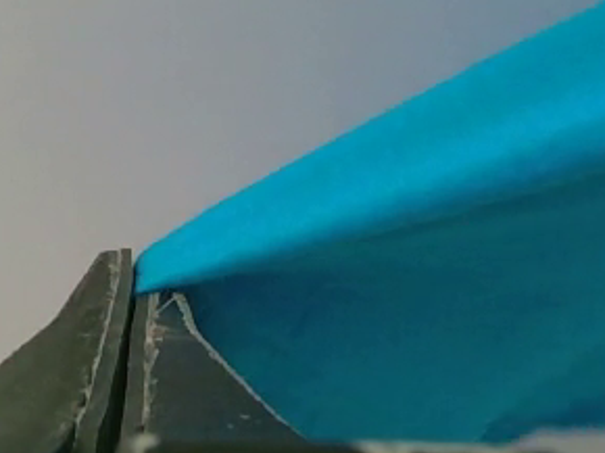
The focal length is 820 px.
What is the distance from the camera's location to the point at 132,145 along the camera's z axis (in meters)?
0.36

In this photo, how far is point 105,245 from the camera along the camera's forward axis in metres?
0.39

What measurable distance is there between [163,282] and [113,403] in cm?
4.5

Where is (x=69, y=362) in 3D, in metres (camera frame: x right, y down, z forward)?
(-0.027, 0.016, 0.093)

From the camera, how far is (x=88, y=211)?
37.6 centimetres

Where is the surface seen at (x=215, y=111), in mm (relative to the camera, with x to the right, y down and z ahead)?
(-38, -50, 358)

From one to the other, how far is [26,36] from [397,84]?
16.1 cm

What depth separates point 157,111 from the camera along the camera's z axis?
1.158 ft

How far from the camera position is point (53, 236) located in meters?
0.38

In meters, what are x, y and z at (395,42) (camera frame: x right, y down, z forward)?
(0.038, -0.078, 0.355)

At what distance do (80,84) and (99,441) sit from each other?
0.948 ft

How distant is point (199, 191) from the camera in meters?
0.38

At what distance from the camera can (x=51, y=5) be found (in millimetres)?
319

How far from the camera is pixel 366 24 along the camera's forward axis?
0.35 meters

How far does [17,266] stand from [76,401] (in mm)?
325

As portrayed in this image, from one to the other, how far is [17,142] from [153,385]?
11.39 inches

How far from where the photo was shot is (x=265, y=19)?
339 mm
